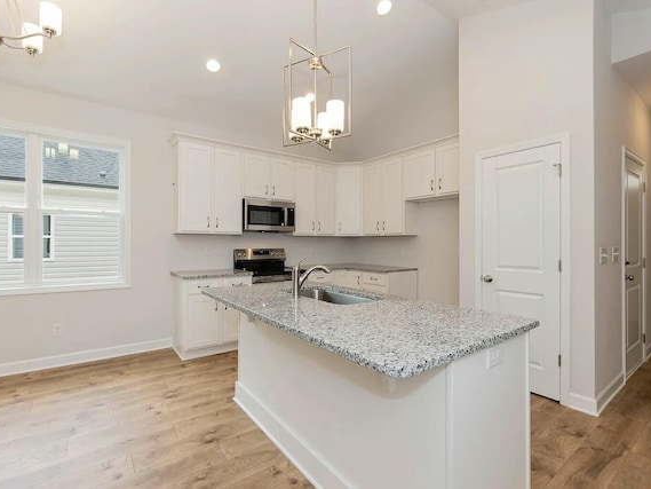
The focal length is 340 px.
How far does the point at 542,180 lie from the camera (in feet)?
8.97

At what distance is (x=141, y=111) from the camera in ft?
12.6

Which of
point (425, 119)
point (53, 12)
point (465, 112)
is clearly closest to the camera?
point (53, 12)

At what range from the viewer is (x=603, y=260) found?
8.81 ft

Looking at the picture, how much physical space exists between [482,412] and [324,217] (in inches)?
151

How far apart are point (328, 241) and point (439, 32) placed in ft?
10.1

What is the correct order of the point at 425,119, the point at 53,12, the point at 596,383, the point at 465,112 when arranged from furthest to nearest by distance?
the point at 425,119 → the point at 465,112 → the point at 596,383 → the point at 53,12

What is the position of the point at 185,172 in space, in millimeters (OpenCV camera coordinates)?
(-1578, -812, 3823)

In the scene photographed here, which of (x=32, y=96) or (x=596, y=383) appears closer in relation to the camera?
(x=596, y=383)

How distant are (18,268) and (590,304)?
501cm

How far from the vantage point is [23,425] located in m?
2.33

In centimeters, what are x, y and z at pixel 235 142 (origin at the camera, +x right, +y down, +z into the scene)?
(-119, -134, 447)

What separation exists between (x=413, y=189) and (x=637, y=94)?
227 cm

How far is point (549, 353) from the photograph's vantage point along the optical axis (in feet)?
9.02

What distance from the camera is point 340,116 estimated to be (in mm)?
2167

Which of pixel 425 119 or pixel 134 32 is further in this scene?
pixel 425 119

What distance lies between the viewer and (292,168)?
4.68 m

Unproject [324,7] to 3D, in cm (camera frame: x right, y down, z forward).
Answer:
(-1, -215, 311)

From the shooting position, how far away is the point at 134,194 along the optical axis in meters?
3.82

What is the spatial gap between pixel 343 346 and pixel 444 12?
3334 millimetres

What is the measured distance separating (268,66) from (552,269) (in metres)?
3.34

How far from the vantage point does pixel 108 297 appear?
3.70m
